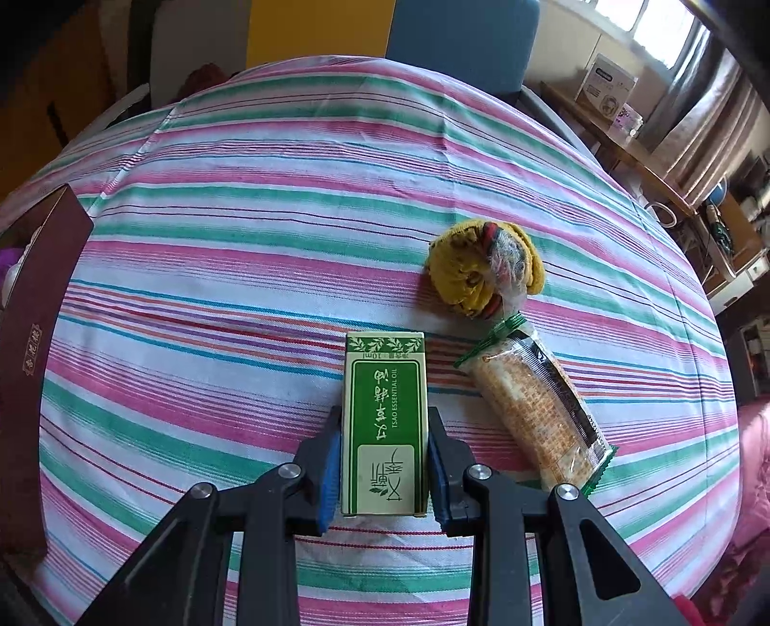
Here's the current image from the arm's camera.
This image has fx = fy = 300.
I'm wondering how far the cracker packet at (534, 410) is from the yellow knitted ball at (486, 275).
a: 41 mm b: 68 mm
b
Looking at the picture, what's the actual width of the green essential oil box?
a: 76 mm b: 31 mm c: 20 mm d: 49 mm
b
